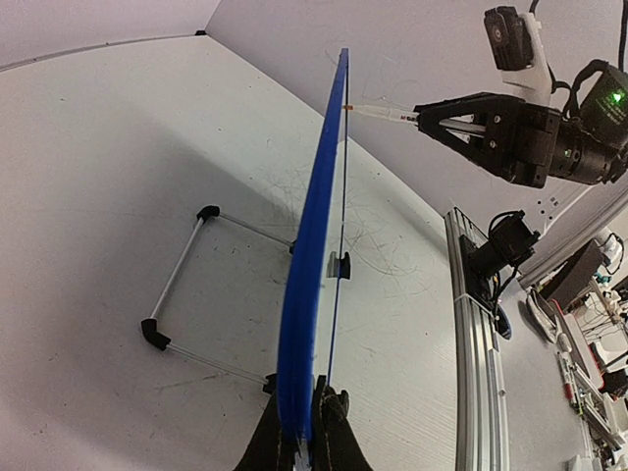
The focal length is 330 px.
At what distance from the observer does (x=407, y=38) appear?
0.596 meters

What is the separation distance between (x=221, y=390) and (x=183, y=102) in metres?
0.383

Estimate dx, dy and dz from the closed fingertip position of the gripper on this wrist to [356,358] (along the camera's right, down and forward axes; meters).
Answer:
(0.051, 0.077, 0.221)

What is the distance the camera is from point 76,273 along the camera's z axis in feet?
0.685

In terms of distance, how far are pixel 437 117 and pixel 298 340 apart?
0.773ft

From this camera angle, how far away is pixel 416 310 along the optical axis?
16.81 inches

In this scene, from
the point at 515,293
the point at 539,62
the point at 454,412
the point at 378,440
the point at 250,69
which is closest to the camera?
the point at 539,62

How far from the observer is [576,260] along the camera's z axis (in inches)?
43.47

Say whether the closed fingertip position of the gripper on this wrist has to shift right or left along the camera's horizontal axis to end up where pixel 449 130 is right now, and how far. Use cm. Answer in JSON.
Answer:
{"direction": "right", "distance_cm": 11.6}

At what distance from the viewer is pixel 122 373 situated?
187 millimetres

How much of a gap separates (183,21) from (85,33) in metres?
0.262

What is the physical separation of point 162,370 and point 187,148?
0.857 feet

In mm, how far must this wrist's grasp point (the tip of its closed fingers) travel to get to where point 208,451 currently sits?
149

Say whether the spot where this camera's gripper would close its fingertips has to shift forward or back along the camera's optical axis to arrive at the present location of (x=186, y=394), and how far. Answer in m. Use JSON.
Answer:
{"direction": "forward", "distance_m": 0.110}

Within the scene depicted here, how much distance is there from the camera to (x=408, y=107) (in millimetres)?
671

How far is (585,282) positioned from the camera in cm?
114.1

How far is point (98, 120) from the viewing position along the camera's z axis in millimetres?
317

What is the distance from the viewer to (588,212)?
0.621 meters

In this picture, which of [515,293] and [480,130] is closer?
[480,130]

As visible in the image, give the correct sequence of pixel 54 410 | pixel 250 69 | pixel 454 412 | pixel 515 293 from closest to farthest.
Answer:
pixel 54 410 → pixel 454 412 → pixel 250 69 → pixel 515 293

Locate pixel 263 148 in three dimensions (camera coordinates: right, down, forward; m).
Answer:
(-0.061, -0.117, 0.472)

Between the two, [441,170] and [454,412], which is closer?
[454,412]

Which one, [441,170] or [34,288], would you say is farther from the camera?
[441,170]

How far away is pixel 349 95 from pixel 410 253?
385 millimetres

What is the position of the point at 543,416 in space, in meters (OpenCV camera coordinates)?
(0.438, 0.345, 0.440)

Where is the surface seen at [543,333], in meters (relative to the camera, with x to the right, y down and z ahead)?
(0.604, 0.264, 0.674)

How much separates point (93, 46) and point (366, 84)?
54.9 cm
